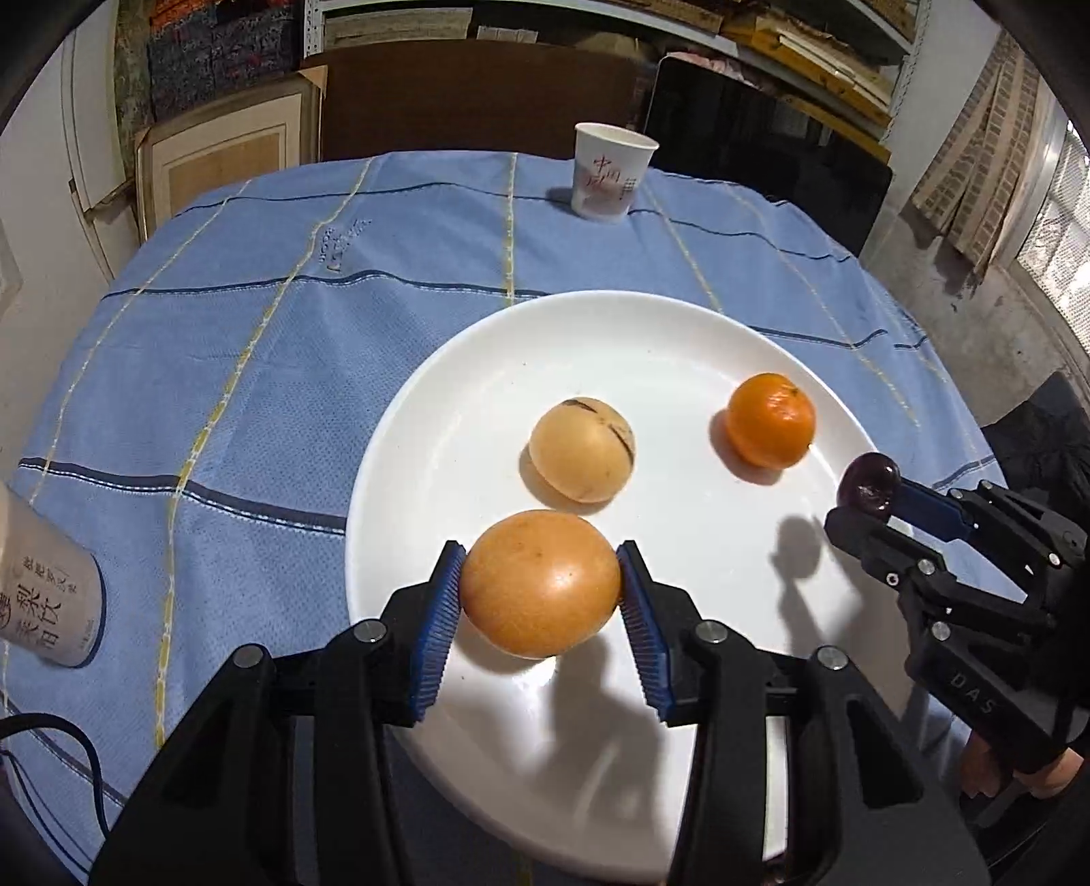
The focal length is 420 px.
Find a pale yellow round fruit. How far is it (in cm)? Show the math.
Location: (580, 444)
Edges: (543, 415), (625, 483)
Size in pixels = √((625 - 543)² + (483 - 415)²) = 107 px
True size ≈ 3.9 cm
Distance from the camera = focal length × true size / size in pixels = 420 × 3.9 / 107 = 15.3 cm
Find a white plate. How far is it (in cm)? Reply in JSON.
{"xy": [554, 752], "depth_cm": 11.2}
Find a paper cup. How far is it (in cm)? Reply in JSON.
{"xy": [611, 155], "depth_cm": 27.6}
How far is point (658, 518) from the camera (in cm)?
17.0
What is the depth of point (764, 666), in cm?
6.3
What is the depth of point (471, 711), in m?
0.112
